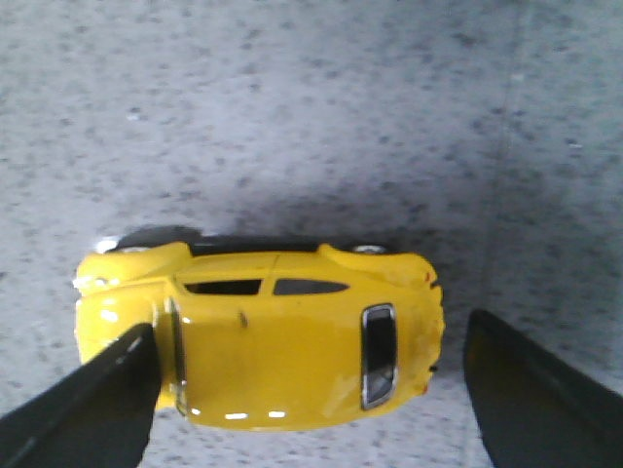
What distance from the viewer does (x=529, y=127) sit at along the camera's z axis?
14.0 centimetres

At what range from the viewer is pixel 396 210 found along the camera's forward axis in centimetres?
14.5

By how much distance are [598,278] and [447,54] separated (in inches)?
3.17

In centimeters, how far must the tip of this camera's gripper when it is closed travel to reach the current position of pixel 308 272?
2.0

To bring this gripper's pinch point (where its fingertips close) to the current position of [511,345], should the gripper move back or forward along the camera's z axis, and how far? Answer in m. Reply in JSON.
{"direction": "back", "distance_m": 0.021}

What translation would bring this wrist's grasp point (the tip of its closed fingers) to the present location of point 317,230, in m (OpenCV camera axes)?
(0.000, -0.030, 0.031)

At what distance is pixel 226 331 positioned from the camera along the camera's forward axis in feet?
0.362

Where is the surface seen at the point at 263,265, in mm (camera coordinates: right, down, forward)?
(-12, 11, 123)

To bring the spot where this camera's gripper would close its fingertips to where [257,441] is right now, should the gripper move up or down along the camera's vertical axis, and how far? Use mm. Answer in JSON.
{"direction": "down", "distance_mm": 40}

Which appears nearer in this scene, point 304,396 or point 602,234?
point 304,396

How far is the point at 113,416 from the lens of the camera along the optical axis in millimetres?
92

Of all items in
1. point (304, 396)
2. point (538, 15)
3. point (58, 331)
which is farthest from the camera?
point (58, 331)

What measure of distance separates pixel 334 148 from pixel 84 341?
8.6 cm

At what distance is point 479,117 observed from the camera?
0.460 feet

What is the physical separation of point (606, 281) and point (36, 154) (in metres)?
0.177

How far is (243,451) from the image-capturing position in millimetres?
159

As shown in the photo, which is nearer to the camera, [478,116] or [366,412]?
[366,412]

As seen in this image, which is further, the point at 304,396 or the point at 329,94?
the point at 329,94

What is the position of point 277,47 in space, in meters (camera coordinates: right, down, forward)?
(-0.009, -0.051, 0.140)

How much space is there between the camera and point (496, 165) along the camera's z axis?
14.2cm

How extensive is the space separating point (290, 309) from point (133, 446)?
0.043 m

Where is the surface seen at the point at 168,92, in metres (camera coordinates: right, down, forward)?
(-0.042, -0.039, 0.144)

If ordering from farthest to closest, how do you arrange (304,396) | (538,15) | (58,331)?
(58,331) > (538,15) > (304,396)

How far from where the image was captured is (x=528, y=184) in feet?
0.467

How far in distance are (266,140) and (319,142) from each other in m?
0.016

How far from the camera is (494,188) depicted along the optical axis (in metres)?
0.143

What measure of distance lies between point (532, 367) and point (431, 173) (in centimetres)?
6.9
